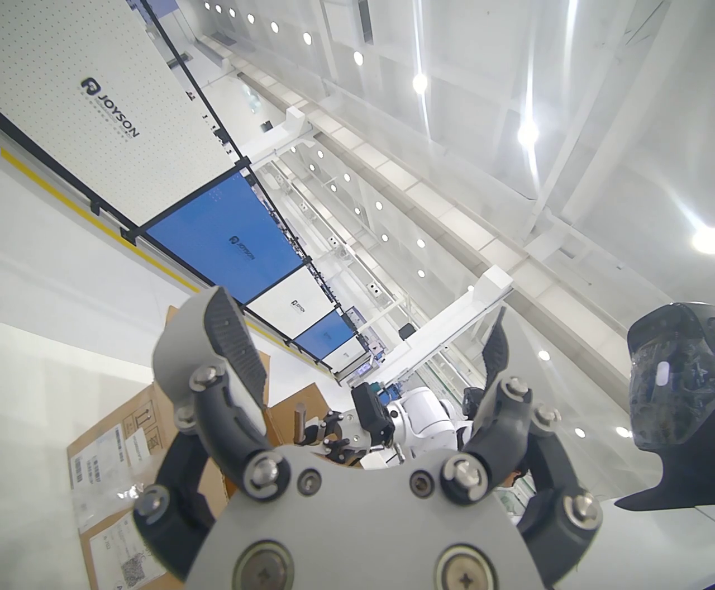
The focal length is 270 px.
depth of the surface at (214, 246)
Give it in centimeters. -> 249.7
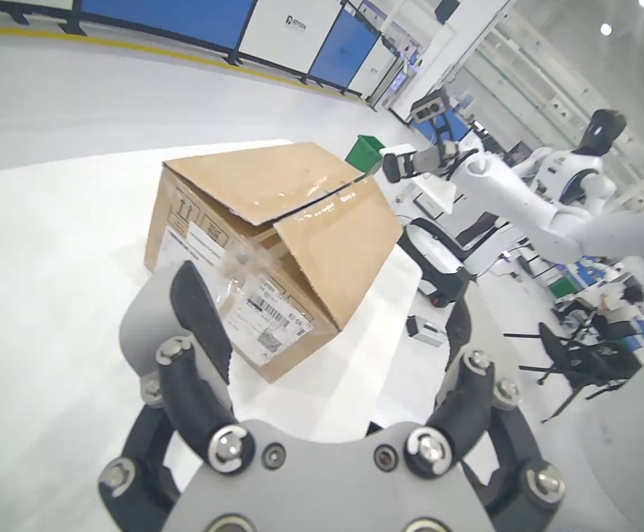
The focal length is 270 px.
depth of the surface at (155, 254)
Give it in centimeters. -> 32.6
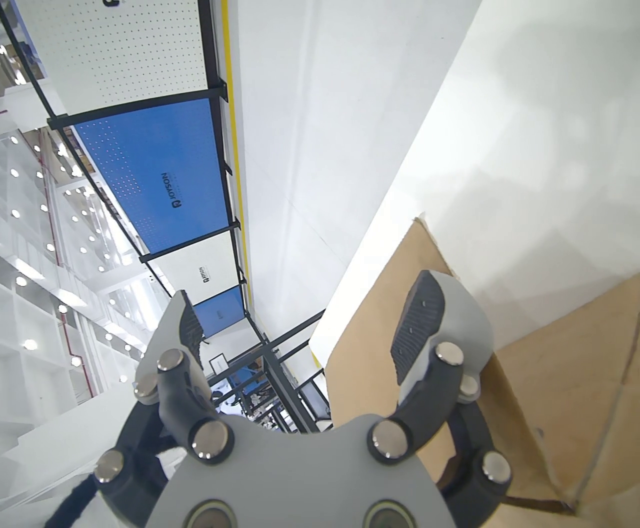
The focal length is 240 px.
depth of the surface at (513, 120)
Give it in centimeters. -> 14.8
